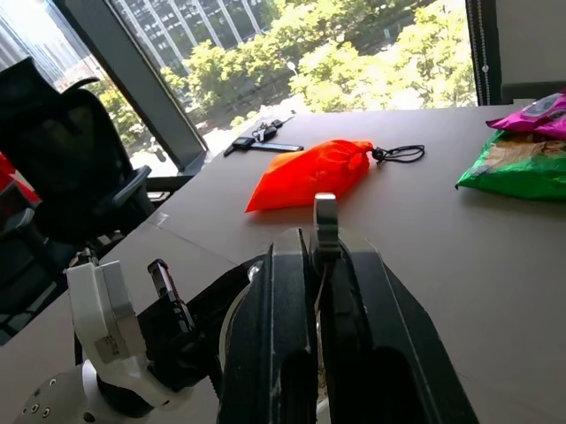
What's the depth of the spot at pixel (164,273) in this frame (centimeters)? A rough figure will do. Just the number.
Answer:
25
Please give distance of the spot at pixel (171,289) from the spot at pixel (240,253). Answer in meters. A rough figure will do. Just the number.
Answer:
0.28
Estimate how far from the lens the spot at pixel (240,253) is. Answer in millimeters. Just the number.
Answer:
513
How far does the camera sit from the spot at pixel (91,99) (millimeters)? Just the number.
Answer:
1052
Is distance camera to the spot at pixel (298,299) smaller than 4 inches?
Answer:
yes
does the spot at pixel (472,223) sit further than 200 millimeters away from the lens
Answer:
yes
